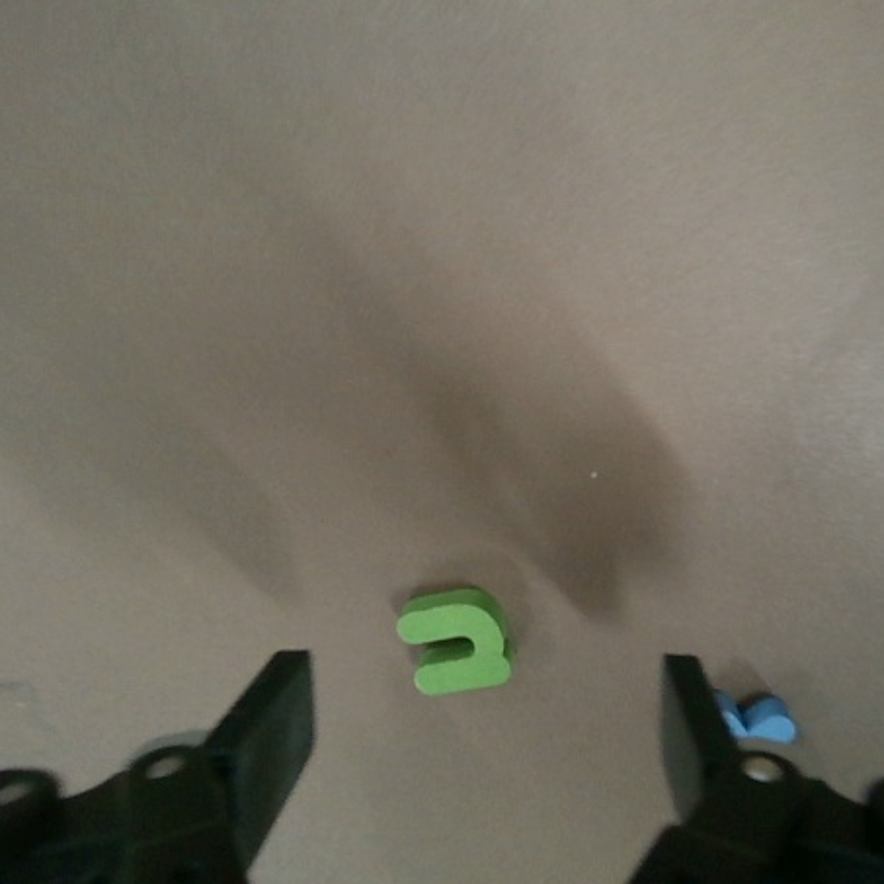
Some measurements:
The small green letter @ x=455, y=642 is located 2.5 centimetres from the end effector's fingertips.
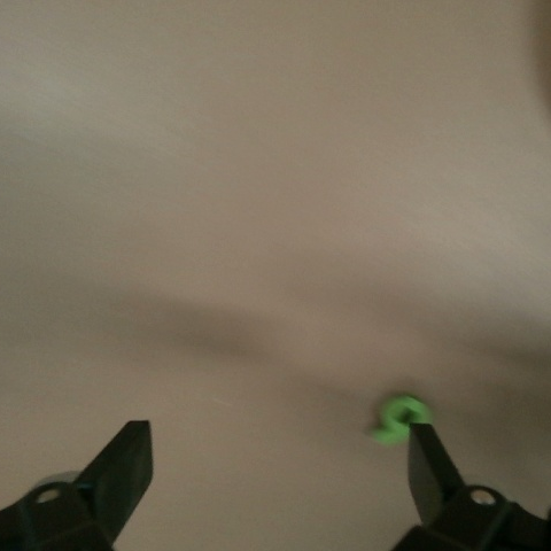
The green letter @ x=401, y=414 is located 11.8 centimetres from the end effector's fingertips.
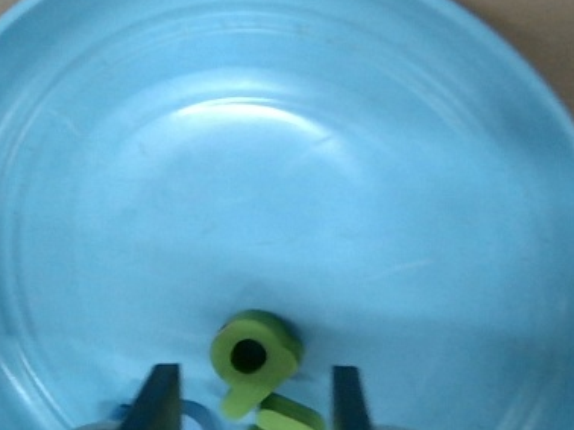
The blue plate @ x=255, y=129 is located 8.1 centimetres from the end effector's fingertips.
